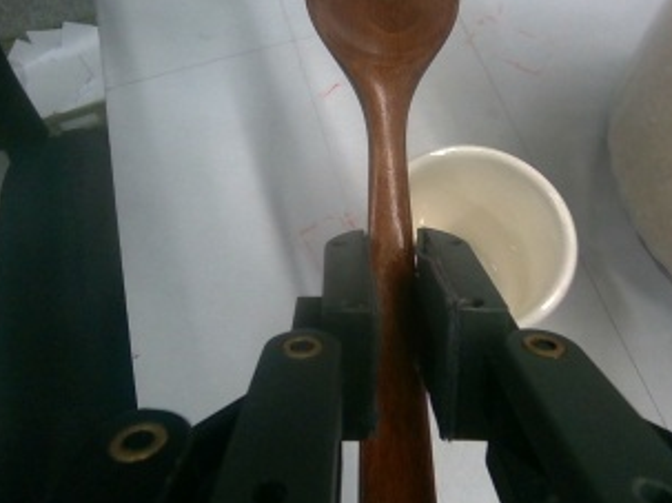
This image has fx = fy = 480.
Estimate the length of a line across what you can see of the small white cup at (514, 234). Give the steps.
Actual size ≈ 5.9 cm
Edges: (428, 154), (569, 286)
Apparent size = √((569 − 428)² + (286 − 154)²) = 193 px
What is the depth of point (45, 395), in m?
0.262
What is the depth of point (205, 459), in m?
0.061
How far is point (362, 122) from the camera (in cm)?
24.6
